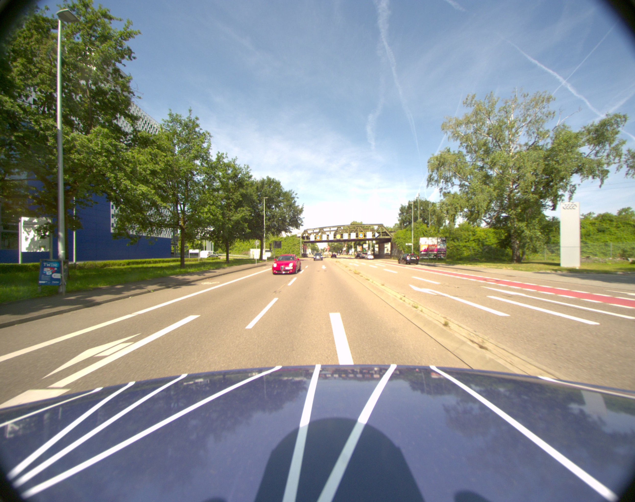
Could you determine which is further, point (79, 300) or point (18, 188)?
point (18, 188)

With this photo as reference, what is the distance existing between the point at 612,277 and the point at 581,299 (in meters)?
11.3

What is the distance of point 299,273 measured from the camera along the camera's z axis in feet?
56.7

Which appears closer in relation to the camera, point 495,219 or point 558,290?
point 558,290

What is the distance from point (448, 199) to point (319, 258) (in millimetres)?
25211

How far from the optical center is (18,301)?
23.7ft

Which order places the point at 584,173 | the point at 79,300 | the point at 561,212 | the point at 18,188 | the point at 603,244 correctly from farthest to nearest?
1. the point at 603,244
2. the point at 561,212
3. the point at 584,173
4. the point at 18,188
5. the point at 79,300

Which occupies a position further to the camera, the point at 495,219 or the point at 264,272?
the point at 495,219

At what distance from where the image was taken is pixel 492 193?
20.7 meters

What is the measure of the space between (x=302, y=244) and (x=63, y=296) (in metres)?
57.7

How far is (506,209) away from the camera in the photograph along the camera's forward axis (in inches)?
943

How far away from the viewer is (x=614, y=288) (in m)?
10.8

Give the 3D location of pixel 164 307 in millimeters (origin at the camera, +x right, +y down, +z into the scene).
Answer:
(-5042, 1754, 7289)

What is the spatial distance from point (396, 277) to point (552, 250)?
32671 mm

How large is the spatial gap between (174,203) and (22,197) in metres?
10.7

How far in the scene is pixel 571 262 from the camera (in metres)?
19.7

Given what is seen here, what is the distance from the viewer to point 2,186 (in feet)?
36.7

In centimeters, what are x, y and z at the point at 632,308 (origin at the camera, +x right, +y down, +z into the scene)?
(956, 168, 678)

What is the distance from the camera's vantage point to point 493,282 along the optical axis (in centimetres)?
1293

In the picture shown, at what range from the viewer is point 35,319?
575cm

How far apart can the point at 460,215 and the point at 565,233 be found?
833 centimetres

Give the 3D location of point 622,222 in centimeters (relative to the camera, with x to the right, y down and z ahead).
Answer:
(4204, -426, 3090)

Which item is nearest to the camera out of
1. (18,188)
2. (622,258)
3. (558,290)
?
(558,290)
